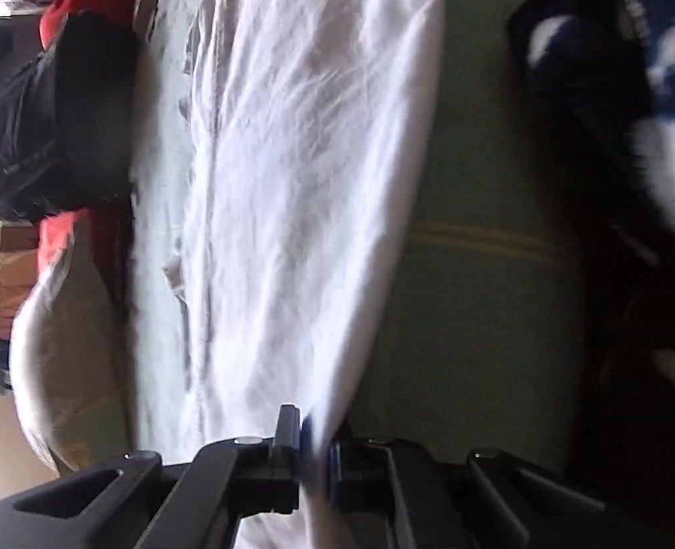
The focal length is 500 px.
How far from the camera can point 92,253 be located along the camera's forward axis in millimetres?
690

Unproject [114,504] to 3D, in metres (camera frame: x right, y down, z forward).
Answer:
(-0.035, 0.036, 0.067)

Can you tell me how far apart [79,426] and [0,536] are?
0.725m

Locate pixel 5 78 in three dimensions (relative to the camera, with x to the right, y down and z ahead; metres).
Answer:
(-1.252, -0.781, 1.479)

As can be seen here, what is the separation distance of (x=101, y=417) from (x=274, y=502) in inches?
26.33

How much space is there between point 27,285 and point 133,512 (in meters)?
1.916

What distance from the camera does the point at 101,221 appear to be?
0.702 meters

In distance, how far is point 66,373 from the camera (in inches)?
26.44

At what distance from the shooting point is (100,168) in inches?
24.52

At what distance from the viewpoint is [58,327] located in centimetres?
67.8

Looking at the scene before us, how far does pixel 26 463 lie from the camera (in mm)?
2060

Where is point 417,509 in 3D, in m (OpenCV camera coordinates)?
(0.013, 0.037, 0.072)

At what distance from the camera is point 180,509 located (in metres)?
0.068

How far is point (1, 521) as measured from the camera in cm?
5.6

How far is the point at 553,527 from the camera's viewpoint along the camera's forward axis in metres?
0.064

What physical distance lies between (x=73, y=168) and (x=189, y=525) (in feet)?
2.177
